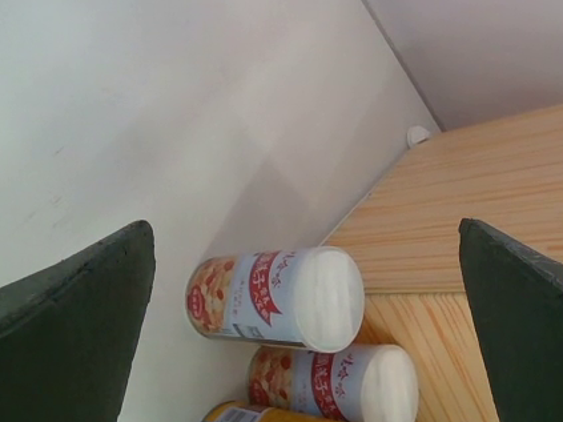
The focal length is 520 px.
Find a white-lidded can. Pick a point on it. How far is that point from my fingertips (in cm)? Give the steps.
Where the fingertips would meet: at (304, 236), depth ≈ 14.9 cm
White-lidded can: at (364, 384), depth ≈ 34.1 cm
Ahead = object depth - fingertip depth = 34.1 - 14.9 = 19.2 cm
Right of the fingertips ≈ 3.6 cm
Down from the fingertips ≈ 12.2 cm
Total distance = √(ahead² + right² + down²) = √(19.2² + 3.6² + 12.2²) = 23.0 cm
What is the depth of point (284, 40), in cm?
52.0
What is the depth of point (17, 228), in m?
0.316
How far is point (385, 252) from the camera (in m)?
0.421
